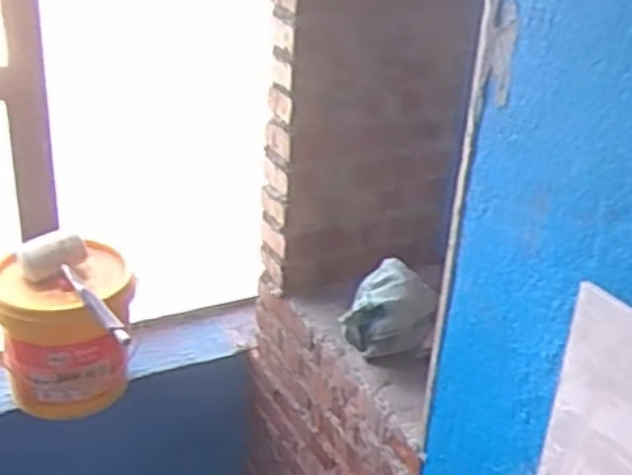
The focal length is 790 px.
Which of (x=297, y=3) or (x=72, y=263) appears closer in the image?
(x=297, y=3)

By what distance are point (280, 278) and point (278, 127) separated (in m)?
0.270

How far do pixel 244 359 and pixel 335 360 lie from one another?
35.6 cm

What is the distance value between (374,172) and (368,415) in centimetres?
41.0

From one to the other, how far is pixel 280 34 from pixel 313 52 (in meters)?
0.066

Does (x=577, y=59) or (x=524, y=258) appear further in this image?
(x=524, y=258)

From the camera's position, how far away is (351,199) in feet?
4.532

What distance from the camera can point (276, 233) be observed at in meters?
1.354

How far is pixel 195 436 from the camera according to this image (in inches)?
63.87

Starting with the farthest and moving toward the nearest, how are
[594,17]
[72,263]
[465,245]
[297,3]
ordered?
[72,263] → [297,3] → [465,245] → [594,17]

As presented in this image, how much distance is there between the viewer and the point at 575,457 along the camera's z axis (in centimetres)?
78.2

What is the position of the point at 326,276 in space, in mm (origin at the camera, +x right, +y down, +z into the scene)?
(19, 70, 1401)

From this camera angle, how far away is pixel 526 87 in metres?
0.790

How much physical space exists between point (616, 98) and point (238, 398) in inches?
43.31

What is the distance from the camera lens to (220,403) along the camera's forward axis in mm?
1602

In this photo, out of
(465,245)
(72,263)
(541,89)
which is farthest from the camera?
(72,263)

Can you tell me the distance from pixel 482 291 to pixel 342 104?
0.502m

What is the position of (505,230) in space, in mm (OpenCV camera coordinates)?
(205, -7, 847)

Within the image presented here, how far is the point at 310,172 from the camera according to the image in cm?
132.0

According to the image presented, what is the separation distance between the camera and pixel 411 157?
1.388m

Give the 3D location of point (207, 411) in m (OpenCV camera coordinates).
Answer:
(-0.219, 0.351, 1.604)

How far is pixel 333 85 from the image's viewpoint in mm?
1277

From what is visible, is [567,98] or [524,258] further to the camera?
[524,258]
